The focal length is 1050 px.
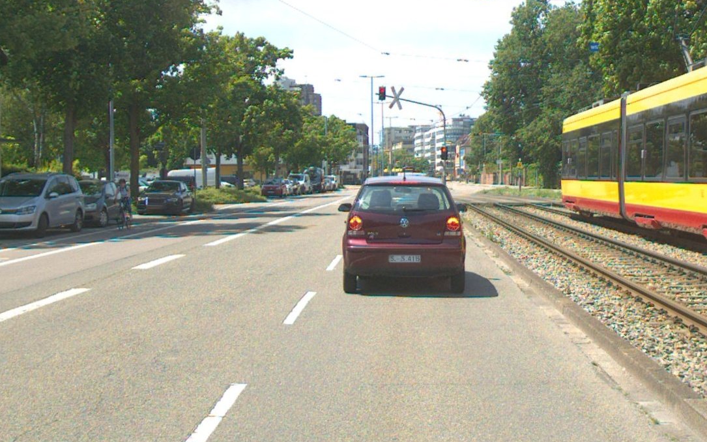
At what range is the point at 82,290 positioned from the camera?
1403 cm

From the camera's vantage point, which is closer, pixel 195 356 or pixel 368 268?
pixel 195 356

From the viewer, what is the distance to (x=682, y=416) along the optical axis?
262 inches

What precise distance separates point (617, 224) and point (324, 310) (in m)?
19.9

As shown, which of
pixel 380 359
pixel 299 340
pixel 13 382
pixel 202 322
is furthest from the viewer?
pixel 202 322

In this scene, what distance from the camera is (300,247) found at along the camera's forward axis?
22.4 meters

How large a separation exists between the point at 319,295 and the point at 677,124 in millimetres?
10731

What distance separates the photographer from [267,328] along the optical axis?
10666 millimetres

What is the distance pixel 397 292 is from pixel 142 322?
3782 mm

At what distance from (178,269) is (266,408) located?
1032 cm

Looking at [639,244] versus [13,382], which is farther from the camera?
[639,244]

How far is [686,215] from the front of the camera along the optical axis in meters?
20.6

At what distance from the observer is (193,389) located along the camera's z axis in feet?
25.3

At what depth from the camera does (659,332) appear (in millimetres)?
10145

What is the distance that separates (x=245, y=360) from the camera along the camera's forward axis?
8.94 m

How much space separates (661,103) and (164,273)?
468 inches

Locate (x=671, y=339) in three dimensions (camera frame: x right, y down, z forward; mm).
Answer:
(2918, 1047, 9542)

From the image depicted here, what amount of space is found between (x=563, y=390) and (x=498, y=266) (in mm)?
10226

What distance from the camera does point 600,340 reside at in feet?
31.7

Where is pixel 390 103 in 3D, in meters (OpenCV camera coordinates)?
(2.13, -6.41, 60.24)

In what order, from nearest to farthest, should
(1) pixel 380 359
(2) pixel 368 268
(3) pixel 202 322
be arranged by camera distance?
(1) pixel 380 359 < (3) pixel 202 322 < (2) pixel 368 268

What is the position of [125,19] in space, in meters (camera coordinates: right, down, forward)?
(-8.87, -7.49, 41.51)

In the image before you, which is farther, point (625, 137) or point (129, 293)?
point (625, 137)
